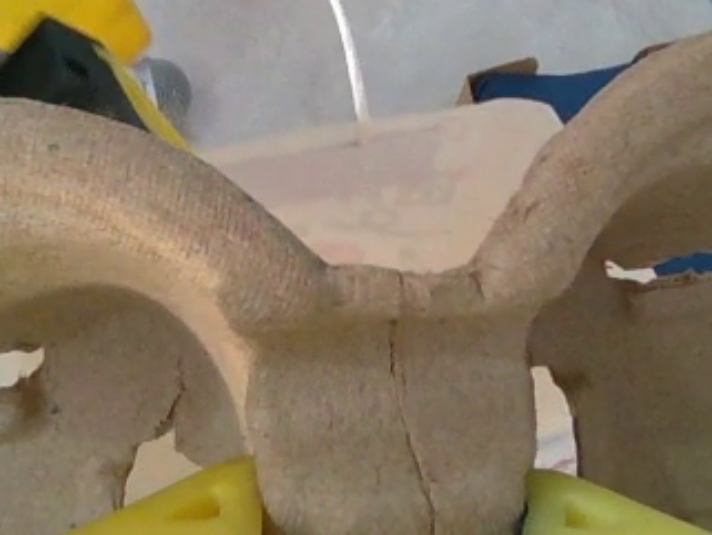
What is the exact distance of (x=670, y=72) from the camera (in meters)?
0.08

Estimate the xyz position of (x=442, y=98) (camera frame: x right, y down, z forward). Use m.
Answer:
(0.065, -0.127, 0.644)

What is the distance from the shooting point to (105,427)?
0.11 metres

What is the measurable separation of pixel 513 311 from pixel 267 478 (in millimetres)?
26

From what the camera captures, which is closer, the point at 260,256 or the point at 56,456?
the point at 260,256

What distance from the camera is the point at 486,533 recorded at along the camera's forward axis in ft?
0.25

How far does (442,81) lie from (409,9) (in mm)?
73

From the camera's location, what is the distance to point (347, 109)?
63.0cm

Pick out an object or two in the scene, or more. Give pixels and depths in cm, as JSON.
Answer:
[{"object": "cardboard cup carrier", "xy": [393, 318], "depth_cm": 7.8}]

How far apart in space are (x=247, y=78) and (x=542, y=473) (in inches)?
22.58

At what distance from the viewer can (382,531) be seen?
7.7 cm

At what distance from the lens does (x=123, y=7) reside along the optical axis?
0.866ft

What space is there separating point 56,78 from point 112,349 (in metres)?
0.09

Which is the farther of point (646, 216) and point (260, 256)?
point (646, 216)

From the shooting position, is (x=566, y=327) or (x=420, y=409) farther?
(x=566, y=327)

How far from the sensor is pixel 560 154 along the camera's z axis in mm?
79

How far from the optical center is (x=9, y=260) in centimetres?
8.0

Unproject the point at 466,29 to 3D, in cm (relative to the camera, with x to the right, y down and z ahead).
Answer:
(8.8, -18.8, 67.6)
